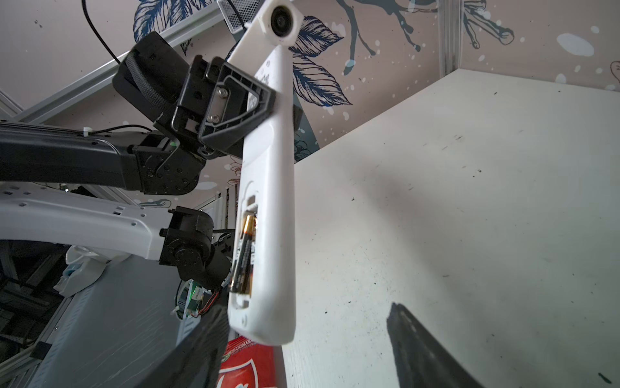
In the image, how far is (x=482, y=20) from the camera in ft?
1.768

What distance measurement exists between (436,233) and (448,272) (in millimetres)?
57

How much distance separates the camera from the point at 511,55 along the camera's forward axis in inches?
20.18

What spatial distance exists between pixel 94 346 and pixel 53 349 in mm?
148

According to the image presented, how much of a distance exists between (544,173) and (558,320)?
20.1 centimetres

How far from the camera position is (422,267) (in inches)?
11.73

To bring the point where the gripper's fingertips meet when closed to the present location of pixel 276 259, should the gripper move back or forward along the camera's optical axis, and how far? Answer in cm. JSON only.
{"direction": "forward", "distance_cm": 1.9}

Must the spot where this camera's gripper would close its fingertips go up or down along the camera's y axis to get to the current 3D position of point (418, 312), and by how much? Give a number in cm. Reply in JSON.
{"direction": "down", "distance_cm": 8.9}

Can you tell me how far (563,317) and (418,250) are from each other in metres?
0.142

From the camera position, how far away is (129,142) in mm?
259

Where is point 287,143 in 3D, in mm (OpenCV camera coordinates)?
(-13, -28, 138)

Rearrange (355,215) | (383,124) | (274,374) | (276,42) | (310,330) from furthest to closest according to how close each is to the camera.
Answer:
(383,124) > (355,215) > (310,330) > (274,374) > (276,42)

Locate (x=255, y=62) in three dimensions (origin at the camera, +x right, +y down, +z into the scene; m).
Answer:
(-0.051, -0.115, 0.209)

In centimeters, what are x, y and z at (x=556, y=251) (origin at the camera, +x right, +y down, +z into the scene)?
(28.5, 6.6, 25.1)

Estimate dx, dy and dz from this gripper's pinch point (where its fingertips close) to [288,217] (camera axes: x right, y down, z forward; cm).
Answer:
(-1.1, -3.6, 2.9)

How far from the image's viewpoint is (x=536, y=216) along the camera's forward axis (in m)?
0.283

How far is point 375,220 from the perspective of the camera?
1.257 feet

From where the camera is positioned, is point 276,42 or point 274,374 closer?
point 276,42

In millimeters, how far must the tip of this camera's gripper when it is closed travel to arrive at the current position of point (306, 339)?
245

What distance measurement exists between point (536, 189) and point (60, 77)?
0.888 metres

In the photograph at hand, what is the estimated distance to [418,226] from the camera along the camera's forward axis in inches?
13.46

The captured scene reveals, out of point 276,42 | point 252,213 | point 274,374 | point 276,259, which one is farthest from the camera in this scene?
point 274,374

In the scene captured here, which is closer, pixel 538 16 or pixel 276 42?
pixel 276 42

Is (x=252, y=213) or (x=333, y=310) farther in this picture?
(x=333, y=310)

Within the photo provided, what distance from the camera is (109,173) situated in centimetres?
25.4

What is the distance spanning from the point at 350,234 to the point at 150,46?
350 mm

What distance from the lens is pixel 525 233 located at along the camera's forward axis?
0.905 feet
